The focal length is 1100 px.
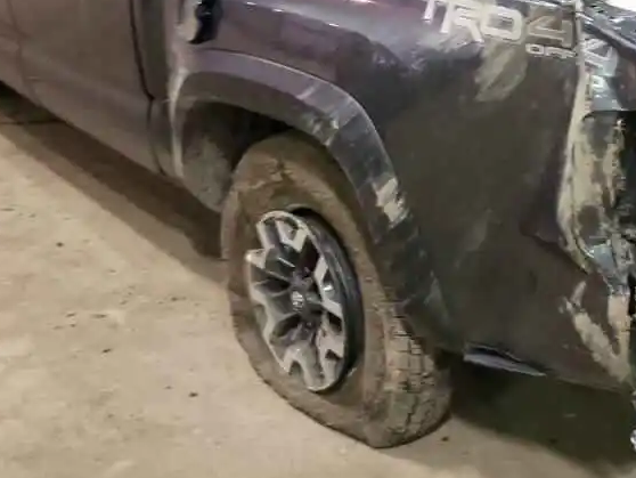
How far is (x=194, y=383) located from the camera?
3134 millimetres

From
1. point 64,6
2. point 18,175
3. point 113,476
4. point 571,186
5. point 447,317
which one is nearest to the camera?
point 571,186

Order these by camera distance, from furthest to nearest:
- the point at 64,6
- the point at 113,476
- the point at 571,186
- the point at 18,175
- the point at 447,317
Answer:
the point at 18,175 → the point at 64,6 → the point at 113,476 → the point at 447,317 → the point at 571,186

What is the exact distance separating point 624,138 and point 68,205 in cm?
286

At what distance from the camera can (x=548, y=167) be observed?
197cm

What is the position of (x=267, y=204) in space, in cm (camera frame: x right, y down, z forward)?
(-13, -9, 288)

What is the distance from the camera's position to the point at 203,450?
2.85m

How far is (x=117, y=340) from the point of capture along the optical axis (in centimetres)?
337

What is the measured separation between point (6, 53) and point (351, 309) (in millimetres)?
2179

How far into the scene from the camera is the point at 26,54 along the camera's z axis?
4.05 meters

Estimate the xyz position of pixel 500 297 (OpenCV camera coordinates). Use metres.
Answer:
(0.36, 0.12, 2.19)

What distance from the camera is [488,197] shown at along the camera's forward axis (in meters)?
2.13

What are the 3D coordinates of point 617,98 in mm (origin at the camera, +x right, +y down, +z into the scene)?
(509, -237, 1816)

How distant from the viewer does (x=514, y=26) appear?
198 cm

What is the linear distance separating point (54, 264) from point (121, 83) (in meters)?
0.75

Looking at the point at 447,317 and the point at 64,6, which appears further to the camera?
the point at 64,6

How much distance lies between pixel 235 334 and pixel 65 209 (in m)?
1.28

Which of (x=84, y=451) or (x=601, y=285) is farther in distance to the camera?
(x=84, y=451)

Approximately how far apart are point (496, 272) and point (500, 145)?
27 centimetres

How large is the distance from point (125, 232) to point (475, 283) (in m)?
2.12

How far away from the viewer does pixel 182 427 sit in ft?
9.66

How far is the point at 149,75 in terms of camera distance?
10.7ft
